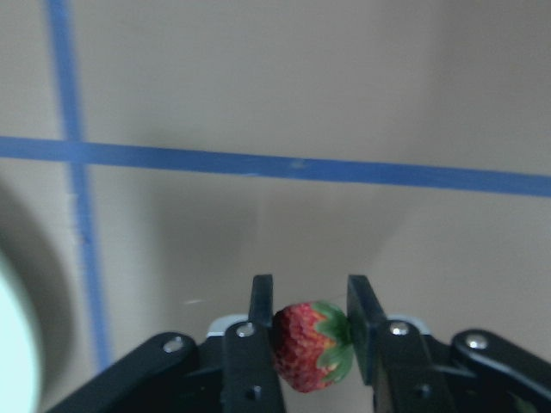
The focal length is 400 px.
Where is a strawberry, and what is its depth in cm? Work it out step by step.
Position in the image: (311, 339)
Endpoints: (307, 303), (317, 389)
Apparent span = sqrt((317 - 307)**2 + (389 - 303)**2) = 87 px
Actual span ~ 2.9 cm
Depth = focal length * actual span / apparent span = 400 * 2.9 / 87 = 13.3 cm
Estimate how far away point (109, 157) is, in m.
0.18
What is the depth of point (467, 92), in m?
0.17
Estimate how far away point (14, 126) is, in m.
0.18
